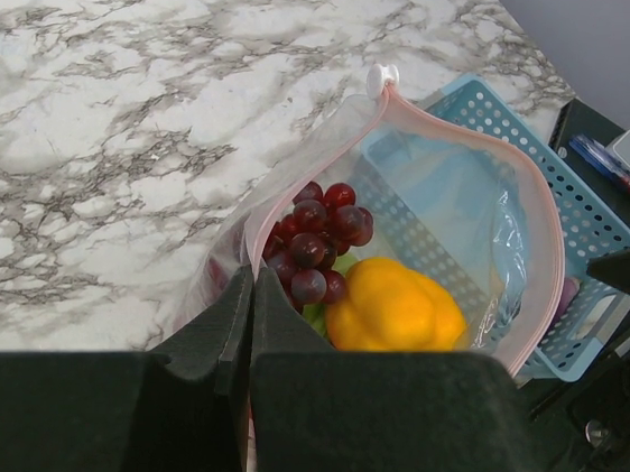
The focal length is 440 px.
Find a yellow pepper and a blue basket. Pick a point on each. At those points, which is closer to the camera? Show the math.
Yellow pepper: pixel (394, 308), depth ≈ 23.9 cm
Blue basket: pixel (466, 103), depth ≈ 54.7 cm
Comparison: 23.9 < 54.7
Answer: yellow pepper
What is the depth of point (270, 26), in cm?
59.4
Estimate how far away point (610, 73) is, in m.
0.662
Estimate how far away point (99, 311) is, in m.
0.404
